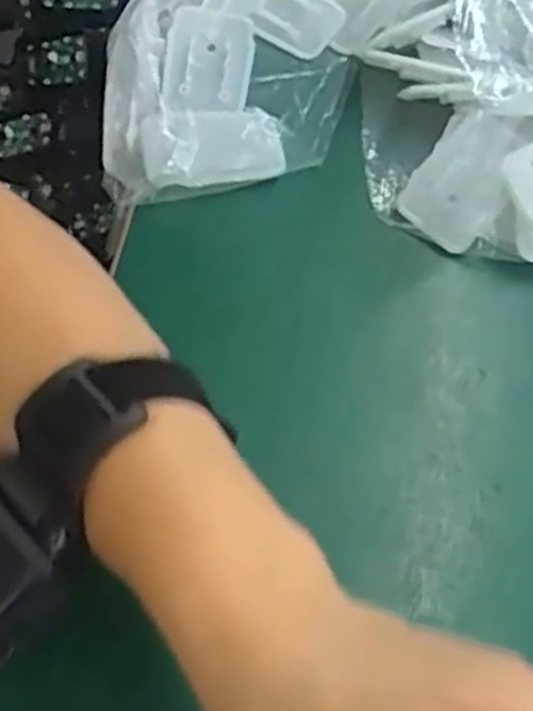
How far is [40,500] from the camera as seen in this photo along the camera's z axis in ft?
0.900

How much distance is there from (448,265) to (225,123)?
13.2 centimetres

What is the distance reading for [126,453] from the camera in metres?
0.261

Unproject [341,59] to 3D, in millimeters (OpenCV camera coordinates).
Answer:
(42, -164, 466)

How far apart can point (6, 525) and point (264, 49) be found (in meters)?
0.299

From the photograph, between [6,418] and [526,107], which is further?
[526,107]

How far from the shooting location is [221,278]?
1.357 feet

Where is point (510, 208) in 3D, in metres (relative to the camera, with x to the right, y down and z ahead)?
(0.118, -0.071, 0.406)

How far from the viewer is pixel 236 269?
0.416 m

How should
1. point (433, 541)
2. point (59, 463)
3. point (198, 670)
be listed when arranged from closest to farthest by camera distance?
point (198, 670), point (59, 463), point (433, 541)

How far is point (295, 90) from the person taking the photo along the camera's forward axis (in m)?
0.454

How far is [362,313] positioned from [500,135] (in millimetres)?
113

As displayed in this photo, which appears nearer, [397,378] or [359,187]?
[397,378]

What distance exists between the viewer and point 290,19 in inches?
18.01

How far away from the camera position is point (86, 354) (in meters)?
0.286

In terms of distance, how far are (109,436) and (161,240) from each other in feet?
0.543

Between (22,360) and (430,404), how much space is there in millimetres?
177

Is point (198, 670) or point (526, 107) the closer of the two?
point (198, 670)

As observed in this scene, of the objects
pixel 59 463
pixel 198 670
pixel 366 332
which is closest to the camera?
pixel 198 670

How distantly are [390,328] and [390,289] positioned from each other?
0.083 feet

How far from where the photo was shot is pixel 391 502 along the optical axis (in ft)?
1.177

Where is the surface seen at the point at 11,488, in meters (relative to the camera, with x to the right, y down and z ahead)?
(-0.080, 0.041, 0.279)

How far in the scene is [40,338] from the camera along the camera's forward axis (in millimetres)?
288
